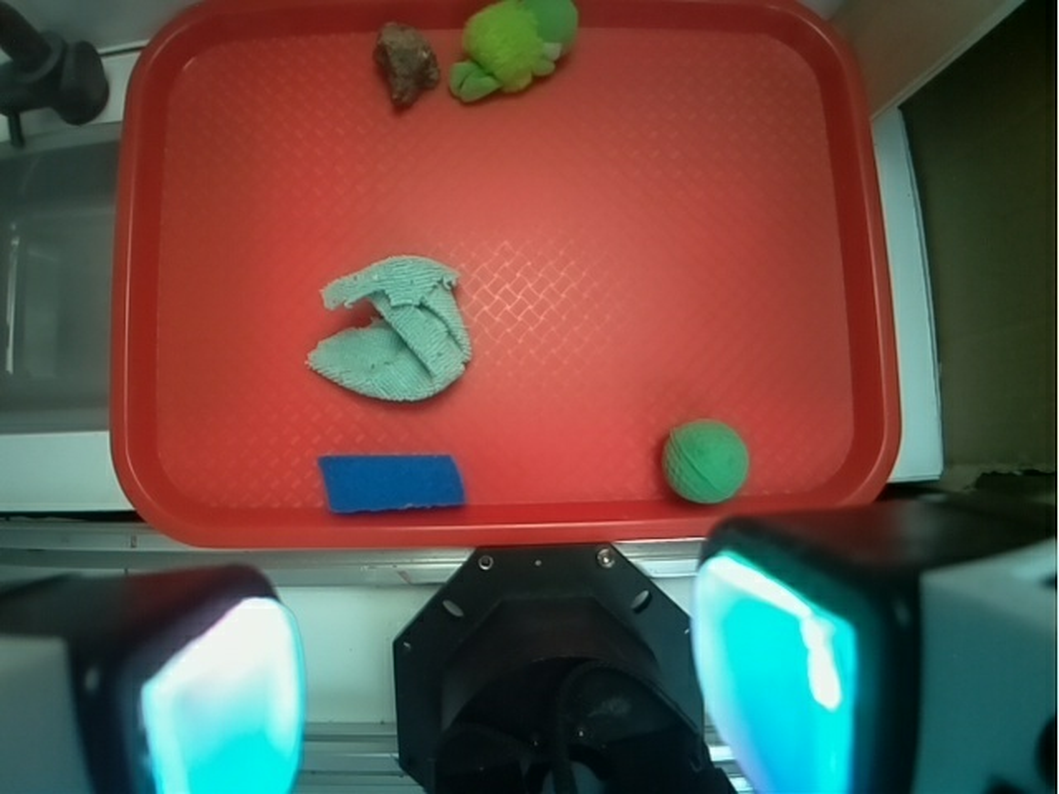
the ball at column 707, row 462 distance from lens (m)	0.29
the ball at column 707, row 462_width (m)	0.05
